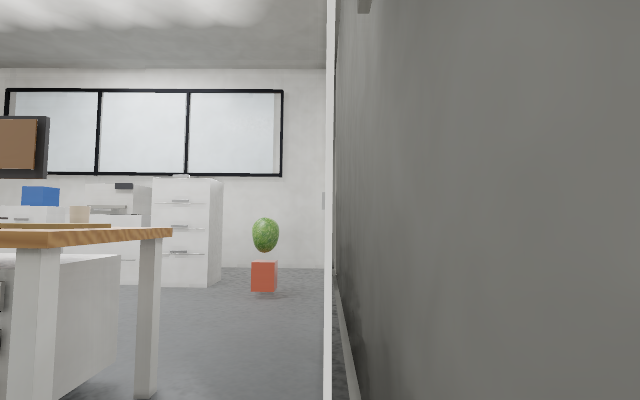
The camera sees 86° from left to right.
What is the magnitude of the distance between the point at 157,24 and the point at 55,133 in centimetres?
297.2

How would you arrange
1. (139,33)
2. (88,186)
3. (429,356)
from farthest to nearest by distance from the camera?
(139,33) → (88,186) → (429,356)

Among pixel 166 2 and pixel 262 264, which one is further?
pixel 166 2

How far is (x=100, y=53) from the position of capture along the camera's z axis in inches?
220.62

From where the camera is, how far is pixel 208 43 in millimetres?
5252

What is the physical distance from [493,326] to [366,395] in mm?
1197

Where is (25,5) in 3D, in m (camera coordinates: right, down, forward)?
(-3.725, -2.460, 4.367)

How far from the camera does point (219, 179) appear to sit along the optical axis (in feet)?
19.651

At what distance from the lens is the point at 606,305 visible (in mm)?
208

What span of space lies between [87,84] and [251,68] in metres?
2.935

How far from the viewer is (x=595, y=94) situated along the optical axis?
218 millimetres

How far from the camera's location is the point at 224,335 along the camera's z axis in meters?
2.371

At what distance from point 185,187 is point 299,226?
225.8 cm

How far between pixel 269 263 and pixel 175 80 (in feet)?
14.115

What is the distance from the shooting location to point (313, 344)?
2.215 metres

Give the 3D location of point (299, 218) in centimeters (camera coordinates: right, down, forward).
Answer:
(-35.2, 31.8, 592.6)

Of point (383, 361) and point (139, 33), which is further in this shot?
point (139, 33)

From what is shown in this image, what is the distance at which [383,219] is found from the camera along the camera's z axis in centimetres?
100.4

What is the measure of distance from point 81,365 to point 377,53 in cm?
171.3

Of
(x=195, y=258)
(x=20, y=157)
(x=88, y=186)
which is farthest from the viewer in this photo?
(x=88, y=186)

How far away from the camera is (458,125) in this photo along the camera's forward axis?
0.444 m

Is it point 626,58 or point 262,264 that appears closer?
point 626,58

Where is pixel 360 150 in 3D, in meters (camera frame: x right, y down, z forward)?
(0.198, -0.242, 1.685)
